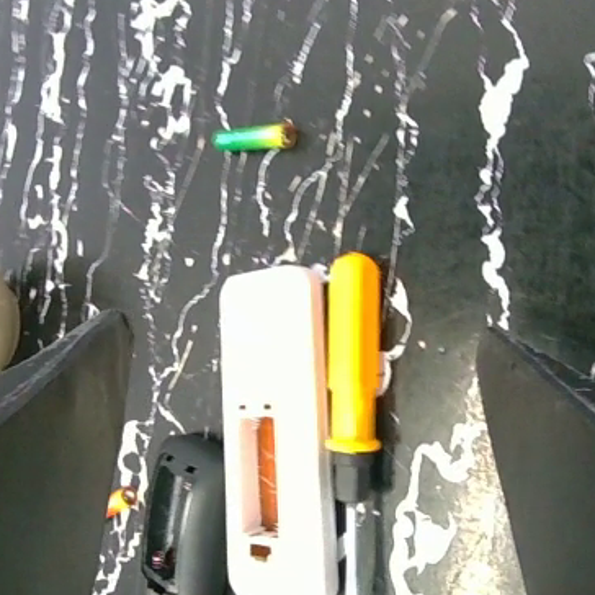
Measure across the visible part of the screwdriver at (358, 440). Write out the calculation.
Physical size ≈ 2.0 cm
Edges: (327, 440), (378, 440)
Size in pixels = 378 - 327 = 51 px
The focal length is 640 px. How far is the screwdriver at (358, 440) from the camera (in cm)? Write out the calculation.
Depth = focal length · physical size / size in pixels = 640 · 2.0 / 51 = 25.1 cm
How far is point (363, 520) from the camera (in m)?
0.242
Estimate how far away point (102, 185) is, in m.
0.380
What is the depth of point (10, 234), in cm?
44.6
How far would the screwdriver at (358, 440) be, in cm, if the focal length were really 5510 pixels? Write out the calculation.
Depth = focal length · physical size / size in pixels = 5510 · 2.0 / 51 = 216.1 cm
